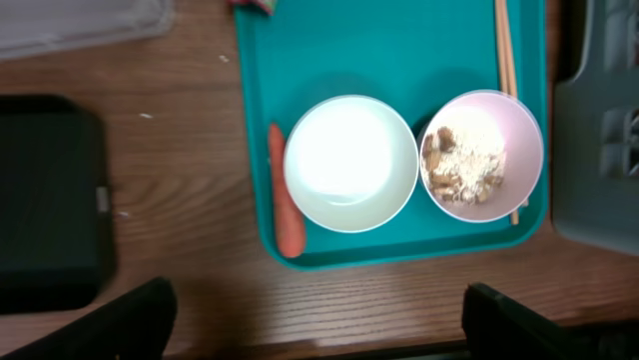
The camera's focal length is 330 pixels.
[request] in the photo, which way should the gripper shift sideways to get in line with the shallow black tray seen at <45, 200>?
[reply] left
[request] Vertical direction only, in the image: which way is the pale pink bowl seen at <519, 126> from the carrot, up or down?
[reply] up
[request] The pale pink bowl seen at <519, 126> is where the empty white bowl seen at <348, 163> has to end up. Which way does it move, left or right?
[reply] right
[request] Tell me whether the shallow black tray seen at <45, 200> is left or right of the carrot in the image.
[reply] left
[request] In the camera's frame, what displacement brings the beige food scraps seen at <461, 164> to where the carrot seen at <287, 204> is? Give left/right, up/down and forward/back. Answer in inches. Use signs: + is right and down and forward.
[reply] (-6.6, 1.5, -0.3)
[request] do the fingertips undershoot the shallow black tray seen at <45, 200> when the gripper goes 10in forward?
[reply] No
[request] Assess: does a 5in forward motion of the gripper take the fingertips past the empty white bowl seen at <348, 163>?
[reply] No
